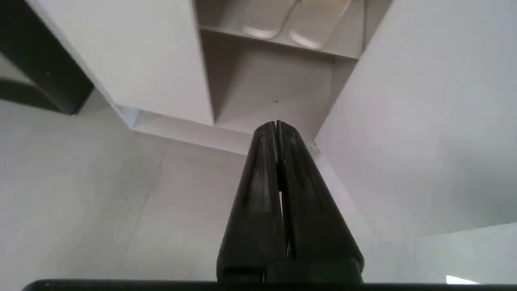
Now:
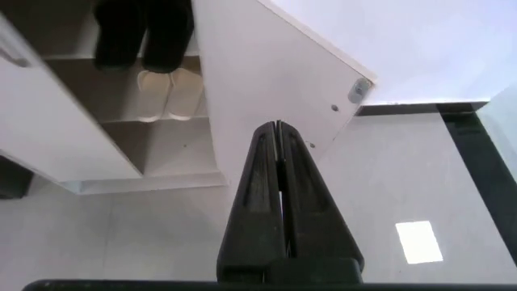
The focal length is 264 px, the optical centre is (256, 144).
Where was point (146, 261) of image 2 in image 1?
[192, 228]
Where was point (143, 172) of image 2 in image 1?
[216, 118]
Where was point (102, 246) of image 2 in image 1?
[146, 195]
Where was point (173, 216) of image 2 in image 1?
[234, 183]
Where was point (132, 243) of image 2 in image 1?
[180, 202]
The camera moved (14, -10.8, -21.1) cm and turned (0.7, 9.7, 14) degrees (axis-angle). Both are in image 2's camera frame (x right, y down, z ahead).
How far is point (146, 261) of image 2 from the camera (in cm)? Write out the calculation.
In image 1: (192, 228)
Lens distortion: small
Without the rotation = (192, 228) rotated by (-0.7, -9.7, -14) degrees = (167, 255)
Disparity in x = 167 − 146 = 21 px
Pixels from centre = 167 − 256 = -89 px
Depth = (focal length × move right − pixels from centre × move ahead) / disparity = (264 × 14 − (-89) × (-21.1)) / 21 = (3696 − 1877.9) / 21 = 1818.1 / 21 = 86.6 cm
